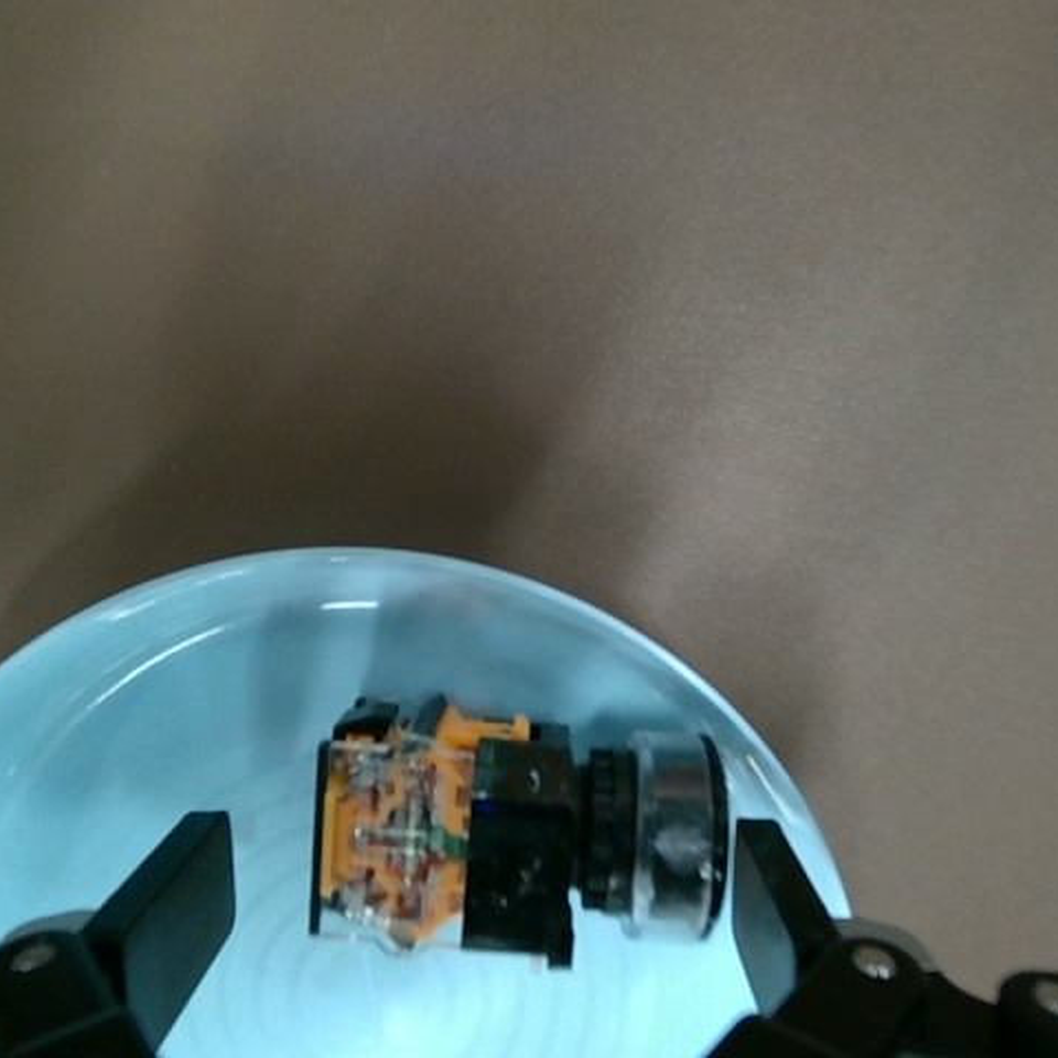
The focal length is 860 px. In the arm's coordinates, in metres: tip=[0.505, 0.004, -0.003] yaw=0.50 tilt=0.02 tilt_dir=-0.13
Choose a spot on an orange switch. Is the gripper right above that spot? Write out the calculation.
Orange switch: at (499, 832)
Going straight down, the gripper lands at: (491, 842)
Offset right in the picture: about 0.003 m
Offset up in the picture: about 0.016 m
Picture right, in the arm's axes = (cos(yaw), sin(yaw)) = (cos(0.50), sin(0.50)) = (0.878, 0.479)
Picture up, in the arm's axes = (-sin(yaw), cos(yaw)) = (-0.479, 0.878)
Move = offset right * picture right + offset up * picture up = 0.003 * (0.878, 0.479) + 0.016 * (-0.479, 0.878) = (-0.005, 0.015) m
Goal = tip + move = (0.505, 0.004) + (-0.005, 0.015) = (0.500, 0.019) m
Distance to move = sqrt((-0.005)^2 + 0.015^2) = 0.016 m
Lined up (within 0.02 m)? 0.016 < 0.02, so yes
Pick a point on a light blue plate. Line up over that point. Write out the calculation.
Light blue plate: at (104, 706)
Going straight down, the gripper lands at: (491, 842)
Offset right in the picture: about -0.071 m
Offset up in the picture: about 0.029 m
Picture right, in the arm's axes = (cos(yaw), sin(yaw)) = (cos(0.50), sin(0.50)) = (0.878, 0.479)
Picture up, in the arm's axes = (-sin(yaw), cos(yaw)) = (-0.479, 0.878)
Move = offset right * picture right + offset up * picture up = -0.071 * (0.878, 0.479) + 0.029 * (-0.479, 0.878) = (-0.076, -0.009) m
Goal = tip + move = (0.505, 0.004) + (-0.076, -0.009) = (0.429, -0.005) m
Distance to move = sqrt((-0.076)^2 + (-0.009)^2) = 0.077 m
Lined up to begin with (within 0.02 m)? 0.077 >= 0.02, so no
